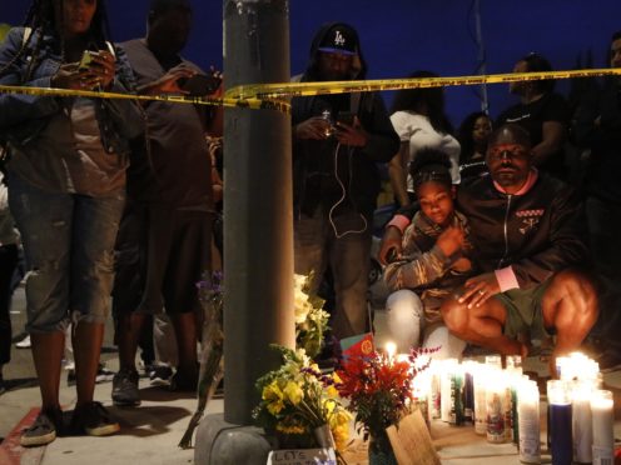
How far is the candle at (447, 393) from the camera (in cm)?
402.7
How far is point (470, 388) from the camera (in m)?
3.988
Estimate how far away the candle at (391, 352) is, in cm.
349.4
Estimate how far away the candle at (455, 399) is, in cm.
399.4
